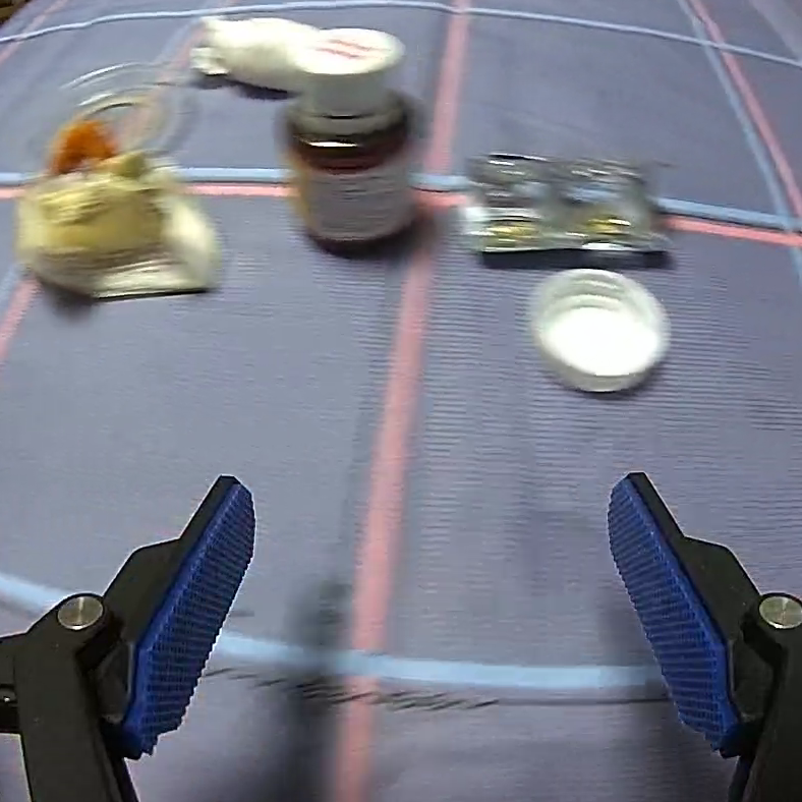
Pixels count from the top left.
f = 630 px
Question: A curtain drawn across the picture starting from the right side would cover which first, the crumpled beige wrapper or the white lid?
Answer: the white lid

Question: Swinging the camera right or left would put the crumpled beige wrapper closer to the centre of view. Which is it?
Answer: left

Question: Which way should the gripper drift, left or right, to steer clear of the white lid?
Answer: left

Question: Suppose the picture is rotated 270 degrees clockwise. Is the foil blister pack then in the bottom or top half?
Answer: top

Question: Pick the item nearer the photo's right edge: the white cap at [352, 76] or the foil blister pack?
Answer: the foil blister pack

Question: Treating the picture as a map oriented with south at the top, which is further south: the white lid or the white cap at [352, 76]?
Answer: the white cap

